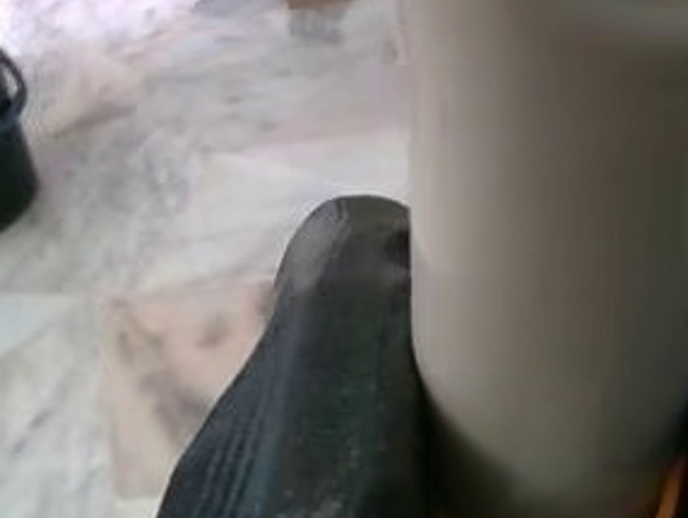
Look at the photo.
Question: checking depth order, the spot at pixel x=147, y=369 or the spot at pixel x=549, y=502 nearer the camera? Tell me briefly.
Answer: Looks like the spot at pixel x=549, y=502.

Question: I'm trying to figure out how much farther back the spot at pixel x=150, y=222 is than the spot at pixel x=393, y=352. Any idea? Report lengths in inches. Answer in a sentence.
Answer: It's 52.3 inches deeper.

Question: Are the camera and the spot at pixel x=645, y=446 separated by more than 1 inch?
Answer: Yes

